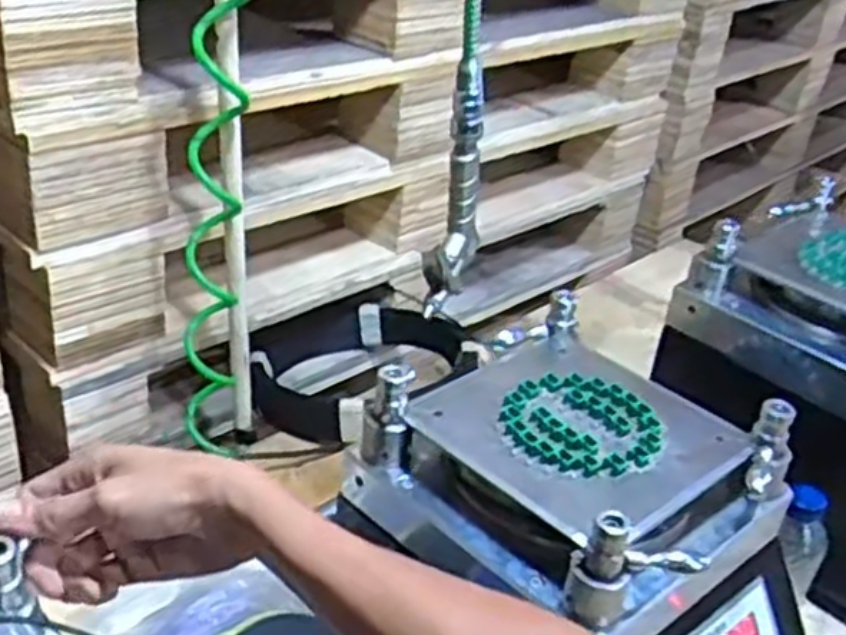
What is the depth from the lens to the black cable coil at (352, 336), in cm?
112.8
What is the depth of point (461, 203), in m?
0.680
